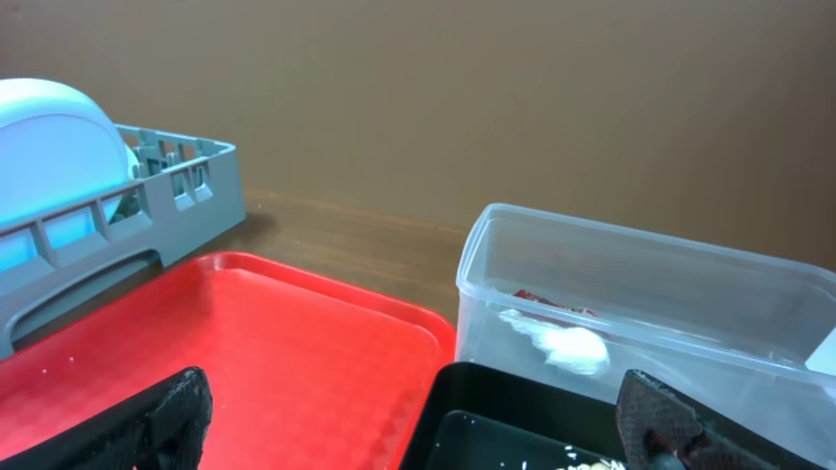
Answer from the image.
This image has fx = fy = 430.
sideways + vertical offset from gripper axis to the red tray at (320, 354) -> left by 0.082 meters, down by 0.174 meters
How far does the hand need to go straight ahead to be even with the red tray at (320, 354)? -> around 0.216 meters
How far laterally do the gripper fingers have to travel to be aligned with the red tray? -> left by 0.082 meters
